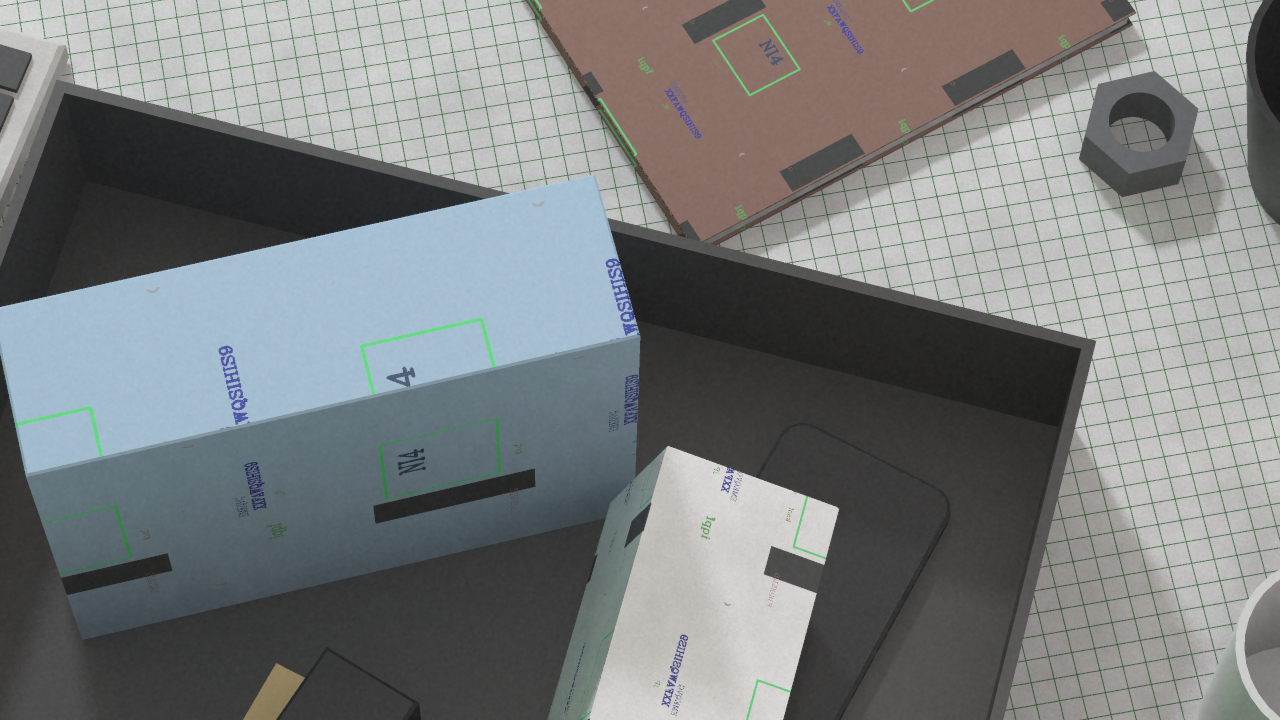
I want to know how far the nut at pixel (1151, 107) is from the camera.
1.49 m.
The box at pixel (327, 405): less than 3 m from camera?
Yes.
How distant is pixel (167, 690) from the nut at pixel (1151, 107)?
0.43 m.
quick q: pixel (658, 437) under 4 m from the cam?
Yes.
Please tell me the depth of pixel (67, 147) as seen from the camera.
1.44 m.
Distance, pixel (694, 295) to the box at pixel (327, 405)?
0.20 m.
